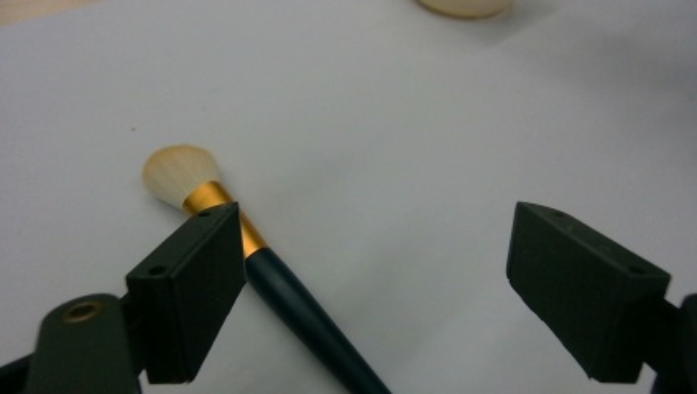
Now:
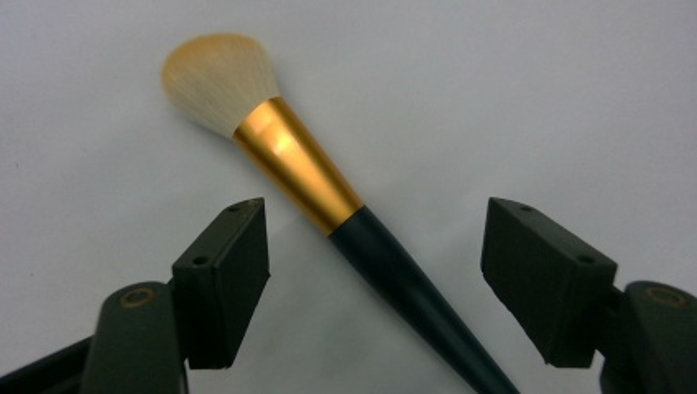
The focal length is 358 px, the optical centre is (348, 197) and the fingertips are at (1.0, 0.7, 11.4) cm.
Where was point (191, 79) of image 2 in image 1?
[161, 167]
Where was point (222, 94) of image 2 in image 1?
[180, 176]
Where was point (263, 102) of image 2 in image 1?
[206, 182]
